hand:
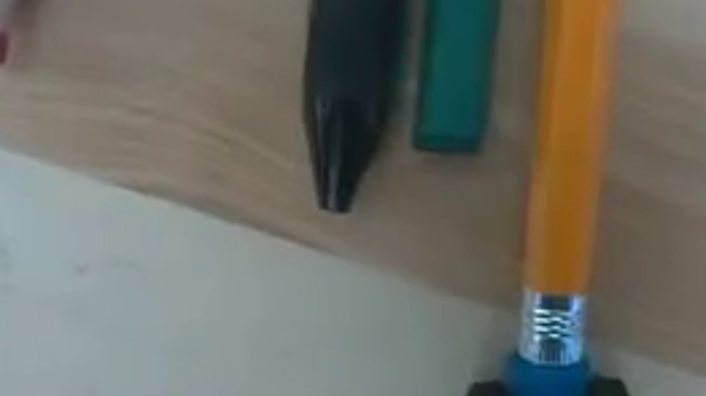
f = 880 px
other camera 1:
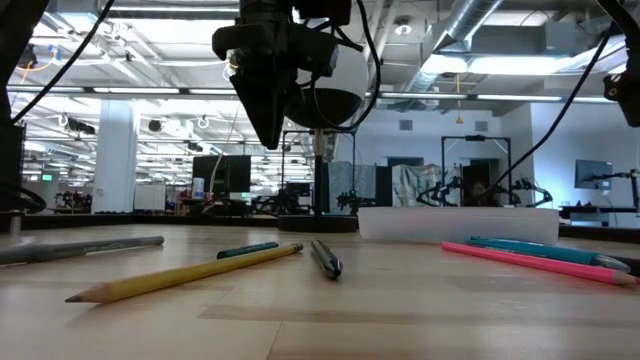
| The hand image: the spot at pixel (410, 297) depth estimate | 10.1 cm |
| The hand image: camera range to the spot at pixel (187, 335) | 10.5 cm |
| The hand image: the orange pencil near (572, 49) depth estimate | 8.8 cm |
